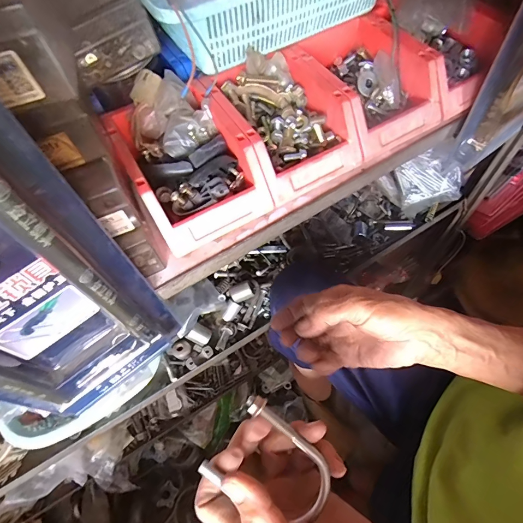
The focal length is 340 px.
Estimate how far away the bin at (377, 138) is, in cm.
37.9
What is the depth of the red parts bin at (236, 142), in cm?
32.5
